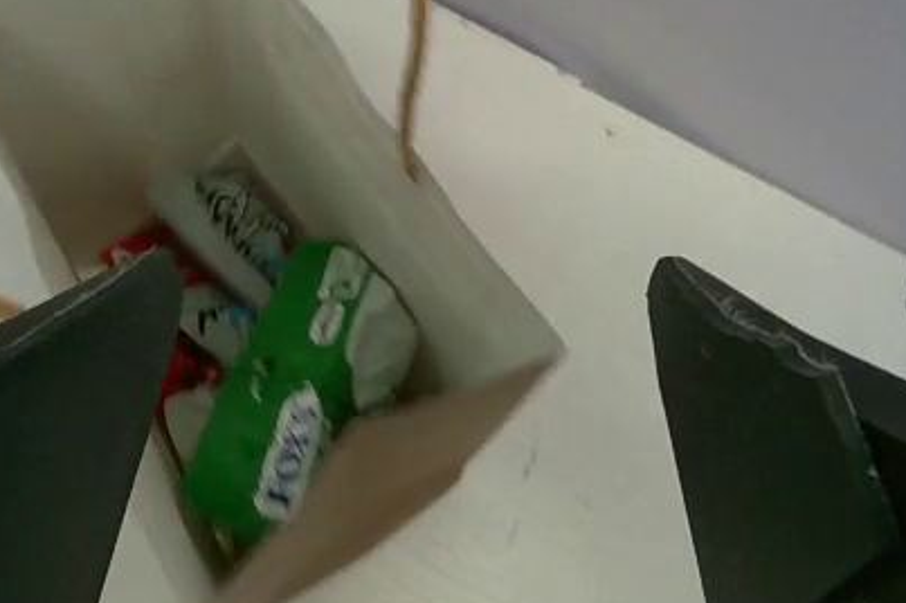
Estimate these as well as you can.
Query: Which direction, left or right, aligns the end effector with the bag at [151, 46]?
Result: With the gripper as reference, the bag at [151, 46] sits to the left.
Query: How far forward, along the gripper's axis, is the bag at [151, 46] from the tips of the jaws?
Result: The approach-axis offset between the TCP and the bag at [151, 46] is 17.6 centimeters.
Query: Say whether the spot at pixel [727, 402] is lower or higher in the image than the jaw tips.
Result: The spot at pixel [727, 402] is lower in the image.
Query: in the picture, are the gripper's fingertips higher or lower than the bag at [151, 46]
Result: In the picture, the gripper's fingertips appear lower than the bag at [151, 46].
